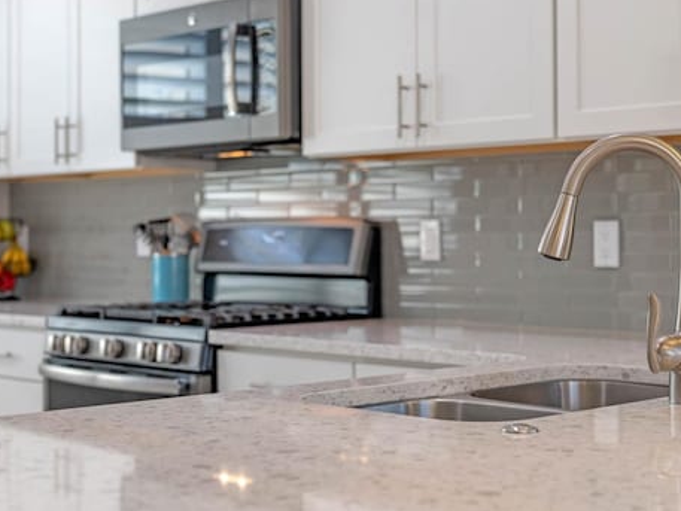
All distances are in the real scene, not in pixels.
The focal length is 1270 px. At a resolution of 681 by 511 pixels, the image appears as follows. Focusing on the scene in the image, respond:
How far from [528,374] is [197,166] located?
2180 mm

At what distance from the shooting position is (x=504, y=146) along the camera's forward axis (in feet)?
10.5

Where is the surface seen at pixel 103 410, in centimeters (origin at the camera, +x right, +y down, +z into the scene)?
(-32, 21, 173)

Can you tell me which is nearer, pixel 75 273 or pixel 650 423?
pixel 650 423

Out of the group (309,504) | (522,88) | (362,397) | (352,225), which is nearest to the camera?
(309,504)

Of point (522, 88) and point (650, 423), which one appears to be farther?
point (522, 88)

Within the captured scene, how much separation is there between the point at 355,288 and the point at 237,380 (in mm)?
649

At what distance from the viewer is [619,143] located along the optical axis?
1.77m

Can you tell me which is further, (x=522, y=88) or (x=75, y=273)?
(x=75, y=273)

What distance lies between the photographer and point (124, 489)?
1.21 metres

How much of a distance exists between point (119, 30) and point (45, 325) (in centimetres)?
98

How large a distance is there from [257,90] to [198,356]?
0.78 meters

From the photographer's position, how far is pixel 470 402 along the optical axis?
2.14m

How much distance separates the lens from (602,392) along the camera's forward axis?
2.41m

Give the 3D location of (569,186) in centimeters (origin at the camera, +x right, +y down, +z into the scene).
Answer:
(31, -9, 173)

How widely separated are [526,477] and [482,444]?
186 millimetres

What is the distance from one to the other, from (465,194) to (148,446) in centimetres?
226

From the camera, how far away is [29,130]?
456cm

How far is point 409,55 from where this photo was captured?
3283 mm

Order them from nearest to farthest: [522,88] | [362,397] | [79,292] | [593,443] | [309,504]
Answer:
[309,504] → [593,443] → [362,397] → [522,88] → [79,292]

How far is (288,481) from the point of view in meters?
1.24

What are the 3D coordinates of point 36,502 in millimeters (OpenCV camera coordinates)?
(-277, 225, 1163)

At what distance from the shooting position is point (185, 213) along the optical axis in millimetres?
4474
